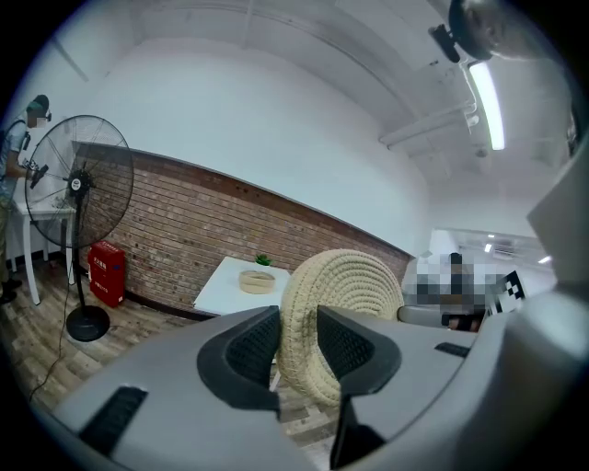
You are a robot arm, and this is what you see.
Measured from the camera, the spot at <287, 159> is 1.171 metres away.
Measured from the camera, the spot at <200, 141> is 0.884 metres away.
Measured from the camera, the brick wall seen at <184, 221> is 1.034 metres away.
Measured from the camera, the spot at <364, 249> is 1.807 metres away.
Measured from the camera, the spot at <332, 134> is 1.299 metres away.
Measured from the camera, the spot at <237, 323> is 0.077 metres away.
